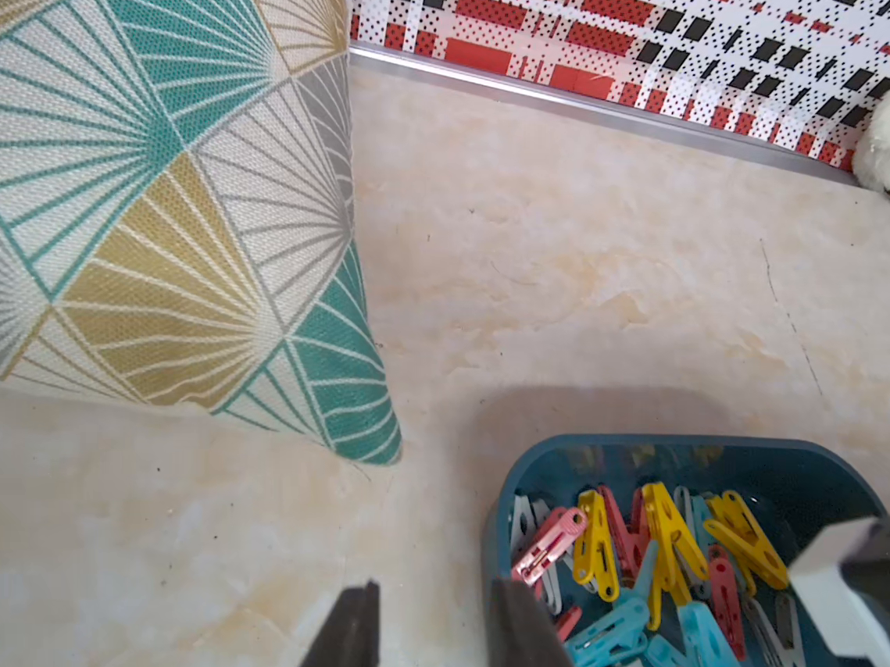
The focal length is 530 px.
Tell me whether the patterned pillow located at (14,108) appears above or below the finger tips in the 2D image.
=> Above.
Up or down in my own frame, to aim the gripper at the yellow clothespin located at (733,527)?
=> Down.
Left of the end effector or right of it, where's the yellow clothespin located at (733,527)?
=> Right.
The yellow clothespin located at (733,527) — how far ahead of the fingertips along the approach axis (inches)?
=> 7.1 inches.
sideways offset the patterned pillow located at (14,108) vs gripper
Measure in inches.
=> Left 5.7 inches.
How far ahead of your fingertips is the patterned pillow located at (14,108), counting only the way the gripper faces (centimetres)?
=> 13.1 centimetres.
